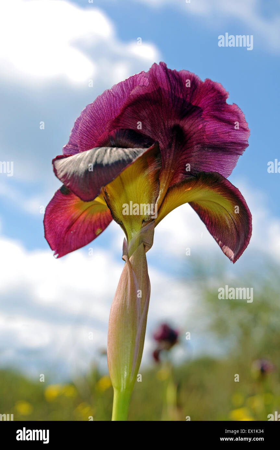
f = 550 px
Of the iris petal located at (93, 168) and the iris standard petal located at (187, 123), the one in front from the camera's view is the iris petal.
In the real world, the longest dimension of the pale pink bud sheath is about 7.2 cm.
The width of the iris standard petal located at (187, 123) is 5.0 cm.
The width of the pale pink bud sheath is 1.3 cm.
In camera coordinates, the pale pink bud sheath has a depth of 20.1 cm.
